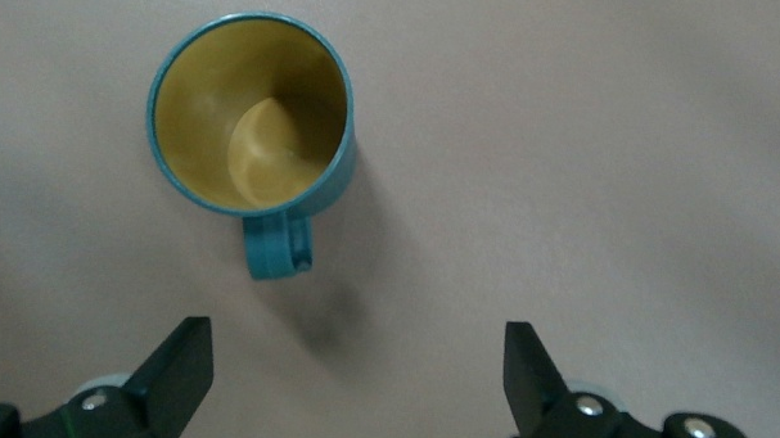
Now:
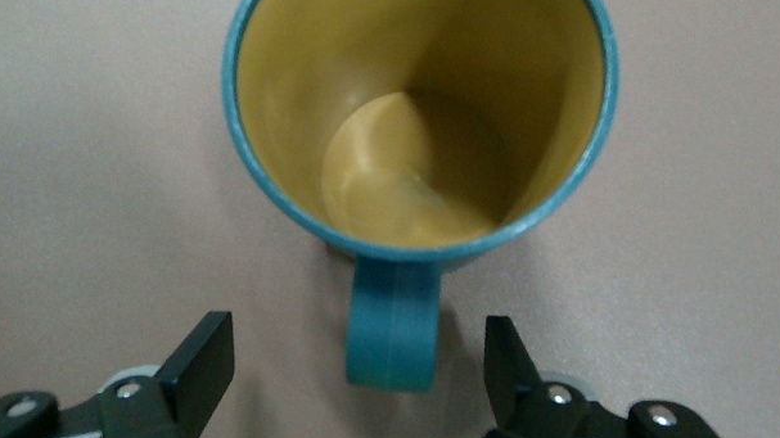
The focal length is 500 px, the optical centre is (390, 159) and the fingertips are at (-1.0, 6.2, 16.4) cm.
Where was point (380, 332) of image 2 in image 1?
[261, 252]
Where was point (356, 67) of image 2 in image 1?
[231, 95]
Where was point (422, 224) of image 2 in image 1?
[299, 182]
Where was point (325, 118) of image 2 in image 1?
[222, 130]
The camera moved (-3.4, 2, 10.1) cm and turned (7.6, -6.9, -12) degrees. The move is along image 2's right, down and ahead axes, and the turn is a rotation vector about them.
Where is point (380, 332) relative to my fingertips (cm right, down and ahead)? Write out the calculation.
Match in image 1: (261, 252)
Lens distortion: small
Corrected for the turn = (261, 252) rotated by (-7.6, 6.9, 12) degrees = (297, 296)
Shift in x = 297 - 380 = -83 px
Pixels from centre = 297 - 390 = -93 px
Depth = (focal length * move right - pixels from centre * move ahead) / shift = (500 * (-3.4) - (-93) * 10.1) / (-83) = (-1700 - (-939.3)) / (-83) = -760.7 / (-83) = 9.2 cm
Right of the camera = (x - centre x) * depth / focal length = (380 - 390) * 9.2 / 500 = -0.2 cm
Down from the camera = (y - centre y) * depth / focal length = (332 - 159) * 9.2 / 500 = 3.2 cm
From the fingertips = (right, down, depth) - fingertips = (-0.2, 3.2, 9.2) - (-1.0, 6.2, 16.4) = (0.8, -3.0, -7.2) cm
Is that point where the fingertips would close? no
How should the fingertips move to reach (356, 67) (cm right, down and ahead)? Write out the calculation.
Match in image 1: (231, 95)
Lens distortion: small
Corrected for the turn = (231, 95) rotated by (-7.6, 6.9, 12) degrees = (305, 138)
Shift in y = 138 - 67 = 71 px
Pixels from centre = 138 - 159 = -21 px
Depth = (focal length * move down - pixels from centre * move ahead) / shift = (500 * 2 - (-21) * 10.1) / 71 = (1000 - (-212.1)) / 71 = 1212.1 / 71 = 17.1 cm
Right of the camera = (x - centre x) * depth / focal length = (356 - 390) * 17.1 / 500 = -1.2 cm
Down from the camera = (y - centre y) * depth / focal length = (67 - 159) * 17.1 / 500 = -3.1 cm
From the fingertips = (right, down, depth) - fingertips = (-1.2, -3.1, 17.1) - (-1.0, 6.2, 16.4) = (-0.2, -9.3, 0.7) cm
Is that point where the fingertips would close? no
